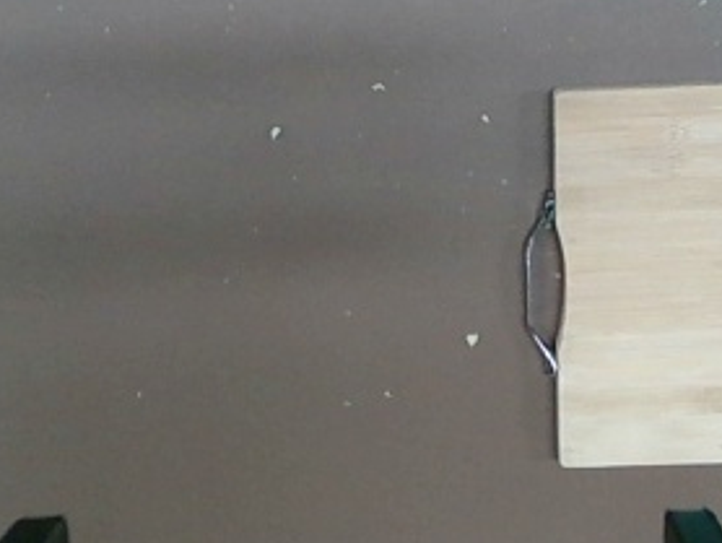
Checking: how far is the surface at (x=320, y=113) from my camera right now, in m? 0.581 metres
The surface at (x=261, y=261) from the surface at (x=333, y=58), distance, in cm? 13.1 centimetres
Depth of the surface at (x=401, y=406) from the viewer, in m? 0.639 metres
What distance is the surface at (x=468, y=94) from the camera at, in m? 0.569 metres
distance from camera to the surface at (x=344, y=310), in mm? 621 millimetres
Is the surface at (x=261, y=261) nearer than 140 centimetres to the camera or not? yes
